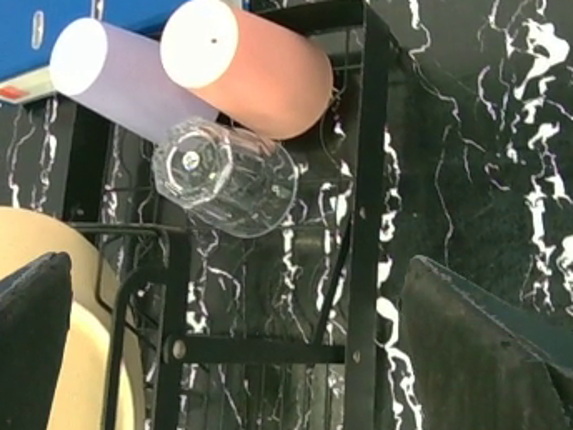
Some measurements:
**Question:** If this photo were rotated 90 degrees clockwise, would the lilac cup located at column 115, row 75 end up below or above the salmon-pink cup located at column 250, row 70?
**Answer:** Above

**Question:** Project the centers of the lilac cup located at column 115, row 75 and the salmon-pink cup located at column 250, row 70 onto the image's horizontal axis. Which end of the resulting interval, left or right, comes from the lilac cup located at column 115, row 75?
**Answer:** Left

